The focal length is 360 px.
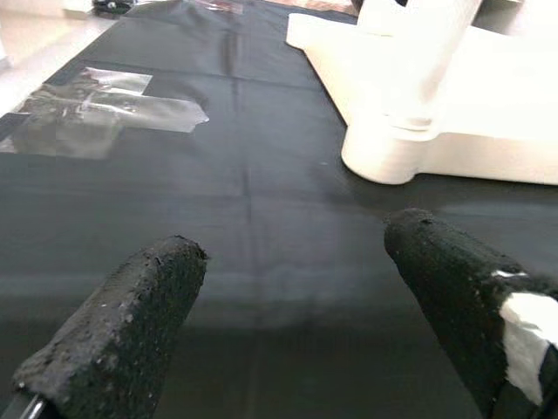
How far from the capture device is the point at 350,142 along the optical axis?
24.0 centimetres

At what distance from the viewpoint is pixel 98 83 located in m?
0.290

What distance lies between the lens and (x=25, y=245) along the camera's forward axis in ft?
0.498

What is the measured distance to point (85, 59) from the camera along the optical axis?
0.324 meters

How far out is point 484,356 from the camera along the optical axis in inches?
2.54

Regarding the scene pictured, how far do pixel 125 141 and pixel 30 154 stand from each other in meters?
0.052

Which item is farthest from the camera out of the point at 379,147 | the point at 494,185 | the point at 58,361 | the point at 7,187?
the point at 494,185

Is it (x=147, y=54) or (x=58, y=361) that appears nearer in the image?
(x=58, y=361)

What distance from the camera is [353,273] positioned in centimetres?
17.4

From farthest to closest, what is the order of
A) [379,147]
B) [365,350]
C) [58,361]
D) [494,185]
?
[494,185] → [379,147] → [365,350] → [58,361]

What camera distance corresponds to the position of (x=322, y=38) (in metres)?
0.408

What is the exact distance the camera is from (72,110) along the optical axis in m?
0.247

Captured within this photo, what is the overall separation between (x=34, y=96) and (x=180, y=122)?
0.347 ft

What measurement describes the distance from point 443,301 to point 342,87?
27.8 cm

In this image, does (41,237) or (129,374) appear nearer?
(129,374)

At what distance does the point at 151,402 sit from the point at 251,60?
15.81 inches

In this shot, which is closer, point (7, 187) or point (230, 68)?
point (7, 187)

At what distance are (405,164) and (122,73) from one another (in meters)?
0.259

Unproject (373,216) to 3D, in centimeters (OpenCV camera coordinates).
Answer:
(5.6, 0.2, 21.2)

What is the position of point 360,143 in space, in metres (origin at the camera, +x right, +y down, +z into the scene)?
(0.052, -0.046, 0.228)

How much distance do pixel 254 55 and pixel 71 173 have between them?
0.298 metres

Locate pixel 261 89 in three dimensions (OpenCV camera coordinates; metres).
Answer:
(-0.018, -0.122, 0.343)

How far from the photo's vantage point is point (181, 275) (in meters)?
0.088
